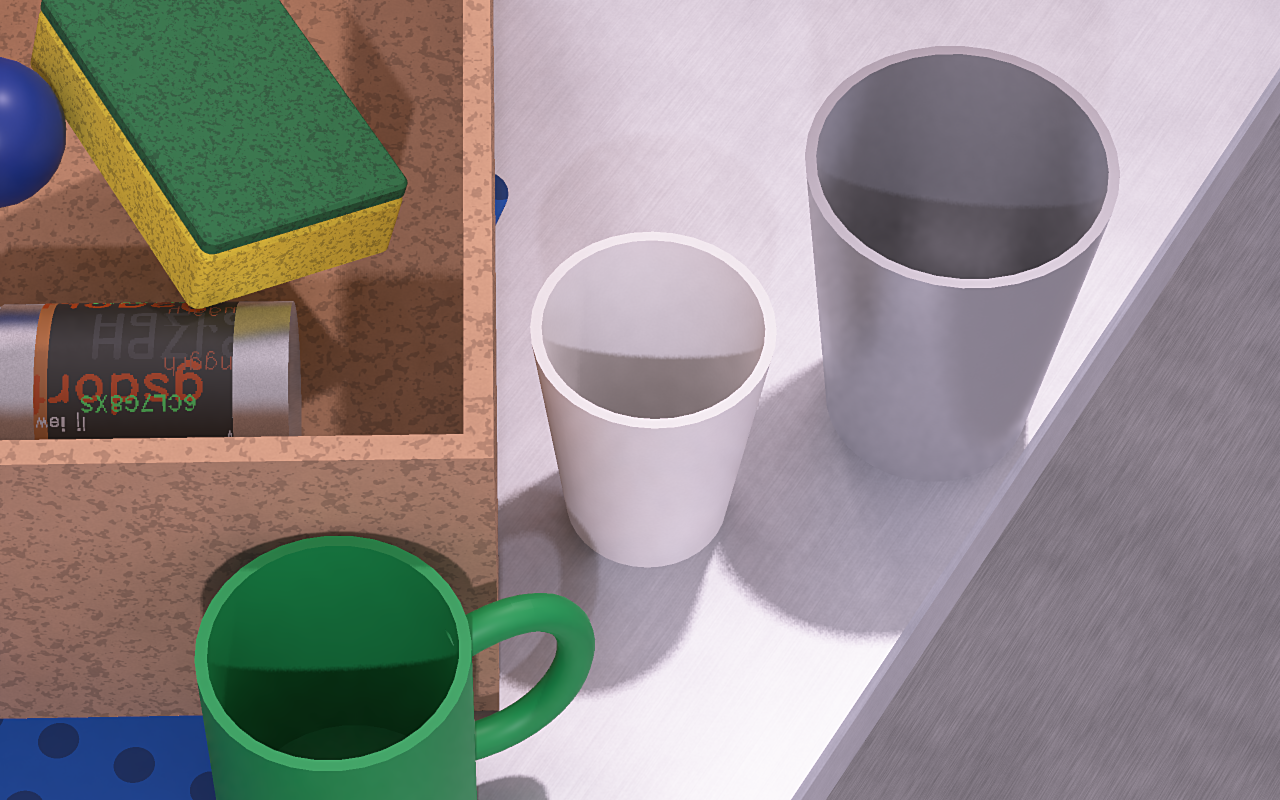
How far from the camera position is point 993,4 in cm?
108.2

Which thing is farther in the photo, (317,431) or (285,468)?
(317,431)

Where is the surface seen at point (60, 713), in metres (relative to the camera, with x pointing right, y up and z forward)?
(-0.157, -0.085, 0.919)

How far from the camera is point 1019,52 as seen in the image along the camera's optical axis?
1070 mm

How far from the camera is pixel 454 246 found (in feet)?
3.330

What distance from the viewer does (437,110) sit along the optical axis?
1046 millimetres

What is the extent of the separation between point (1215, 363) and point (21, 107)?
48.59 inches

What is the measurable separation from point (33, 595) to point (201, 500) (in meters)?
0.063

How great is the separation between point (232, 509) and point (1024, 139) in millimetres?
250

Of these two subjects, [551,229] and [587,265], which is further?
[551,229]

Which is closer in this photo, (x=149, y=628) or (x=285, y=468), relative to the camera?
(x=285, y=468)

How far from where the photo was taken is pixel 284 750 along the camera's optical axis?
0.912 metres

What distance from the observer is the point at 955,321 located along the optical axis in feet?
2.933

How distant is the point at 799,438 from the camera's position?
0.981m

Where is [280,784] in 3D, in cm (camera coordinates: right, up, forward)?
(-8.6, -9.2, 81.8)

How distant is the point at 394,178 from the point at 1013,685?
3.417ft

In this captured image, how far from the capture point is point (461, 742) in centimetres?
83.9
